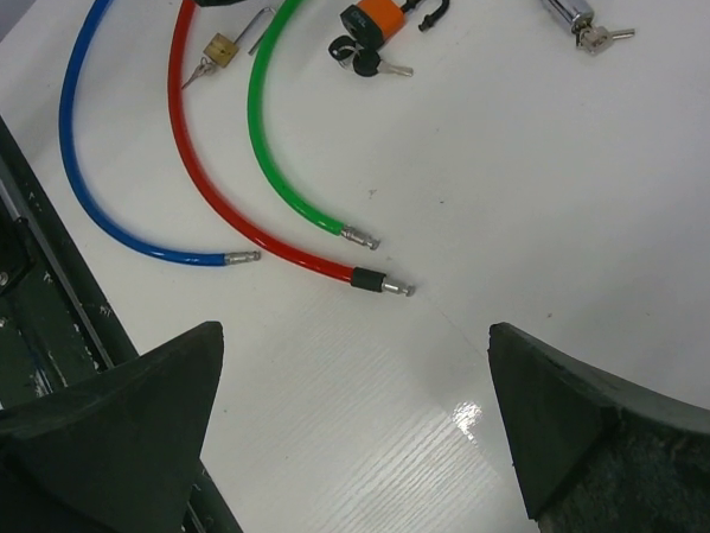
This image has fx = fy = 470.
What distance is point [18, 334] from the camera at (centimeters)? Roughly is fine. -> 50 cm, roughly.
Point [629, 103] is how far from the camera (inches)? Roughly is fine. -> Somewhere near 14 in.
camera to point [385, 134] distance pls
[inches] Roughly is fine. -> 16 in or so.
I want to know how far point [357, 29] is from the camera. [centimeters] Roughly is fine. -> 41 cm.
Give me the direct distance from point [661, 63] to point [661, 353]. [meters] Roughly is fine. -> Somewhere around 0.21 m.
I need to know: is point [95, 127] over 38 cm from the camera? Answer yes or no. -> Yes
